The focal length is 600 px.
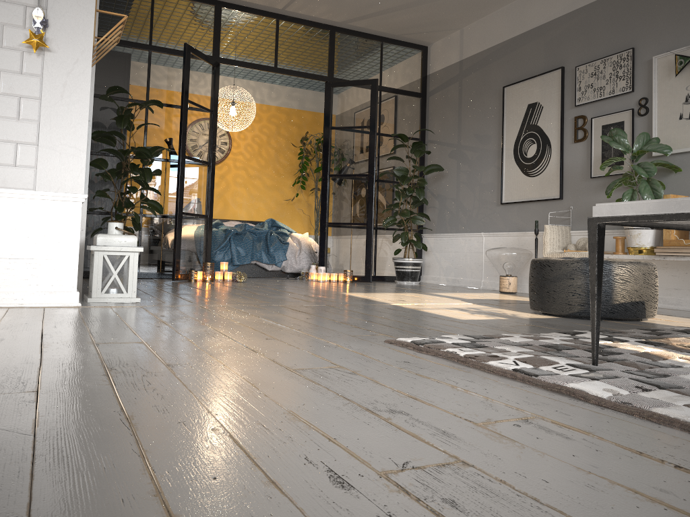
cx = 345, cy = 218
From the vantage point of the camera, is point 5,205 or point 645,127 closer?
point 5,205

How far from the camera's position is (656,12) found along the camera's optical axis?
4.70 m

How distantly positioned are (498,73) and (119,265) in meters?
4.51

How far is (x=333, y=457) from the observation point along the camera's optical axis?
972 mm

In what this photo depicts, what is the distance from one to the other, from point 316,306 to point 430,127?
4345 mm

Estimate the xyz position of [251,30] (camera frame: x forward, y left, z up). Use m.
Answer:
(6.58, 1.03, 2.07)

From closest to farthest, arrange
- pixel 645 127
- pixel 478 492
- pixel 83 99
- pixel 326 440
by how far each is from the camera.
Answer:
pixel 478 492 → pixel 326 440 → pixel 83 99 → pixel 645 127

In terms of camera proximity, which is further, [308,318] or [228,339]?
[308,318]

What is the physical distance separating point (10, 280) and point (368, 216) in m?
4.16

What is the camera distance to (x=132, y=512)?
0.75 m

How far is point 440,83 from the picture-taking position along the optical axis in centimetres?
731

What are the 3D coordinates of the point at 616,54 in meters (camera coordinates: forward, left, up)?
(4.99, -2.27, 1.37)

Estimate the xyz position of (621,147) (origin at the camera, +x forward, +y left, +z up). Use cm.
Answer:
(435, -202, 51)

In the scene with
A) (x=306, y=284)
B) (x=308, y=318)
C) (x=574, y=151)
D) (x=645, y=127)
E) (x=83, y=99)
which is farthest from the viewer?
(x=306, y=284)

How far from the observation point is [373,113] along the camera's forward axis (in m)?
6.74

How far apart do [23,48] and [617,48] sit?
4.43 m

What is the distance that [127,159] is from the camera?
5663 millimetres

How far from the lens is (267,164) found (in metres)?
9.40

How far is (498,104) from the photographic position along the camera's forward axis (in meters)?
6.33

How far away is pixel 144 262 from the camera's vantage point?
5991 millimetres

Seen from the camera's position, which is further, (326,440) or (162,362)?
(162,362)

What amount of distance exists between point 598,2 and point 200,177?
4070 mm

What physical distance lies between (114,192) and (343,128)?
2.58 m
